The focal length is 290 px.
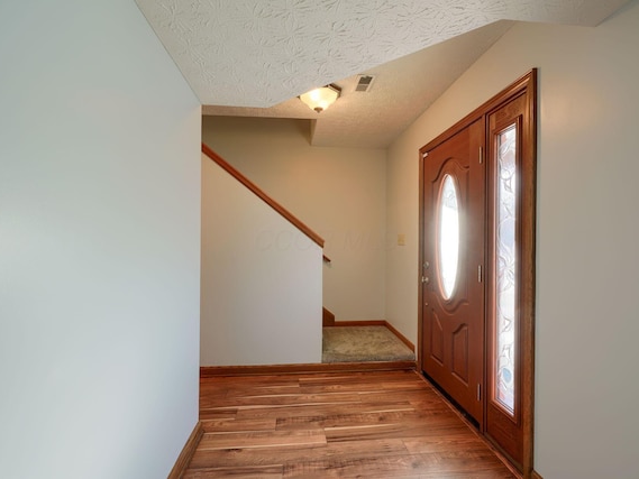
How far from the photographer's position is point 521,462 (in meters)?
1.47

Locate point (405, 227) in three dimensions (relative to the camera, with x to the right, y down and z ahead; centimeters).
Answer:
(91, -13, 308)

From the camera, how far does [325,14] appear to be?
1.07 metres

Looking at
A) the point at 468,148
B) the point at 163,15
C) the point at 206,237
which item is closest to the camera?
the point at 163,15

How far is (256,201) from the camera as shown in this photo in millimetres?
2622

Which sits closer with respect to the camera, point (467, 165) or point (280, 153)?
point (467, 165)

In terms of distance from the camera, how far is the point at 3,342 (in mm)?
597

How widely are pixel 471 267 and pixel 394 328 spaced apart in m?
1.67

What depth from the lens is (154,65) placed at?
3.92 ft

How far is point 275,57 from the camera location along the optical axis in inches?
52.8

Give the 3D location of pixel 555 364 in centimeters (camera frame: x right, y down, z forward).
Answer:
(106, 56, 130)

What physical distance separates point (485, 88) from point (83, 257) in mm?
2162

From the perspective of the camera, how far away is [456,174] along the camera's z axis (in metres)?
2.11

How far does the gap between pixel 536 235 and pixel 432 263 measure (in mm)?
1074

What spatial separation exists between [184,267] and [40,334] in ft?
3.00

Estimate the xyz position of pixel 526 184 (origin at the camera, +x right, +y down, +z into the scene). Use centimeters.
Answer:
(103, -27, 144)

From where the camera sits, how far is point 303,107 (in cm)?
254

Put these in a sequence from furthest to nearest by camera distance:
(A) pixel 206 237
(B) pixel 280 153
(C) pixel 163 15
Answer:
(B) pixel 280 153 → (A) pixel 206 237 → (C) pixel 163 15

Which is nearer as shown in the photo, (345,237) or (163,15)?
(163,15)

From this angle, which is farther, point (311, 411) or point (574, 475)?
point (311, 411)

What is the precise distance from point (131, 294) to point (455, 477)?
1747 mm

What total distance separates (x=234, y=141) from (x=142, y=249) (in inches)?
113

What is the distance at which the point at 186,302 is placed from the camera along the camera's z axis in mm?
1622
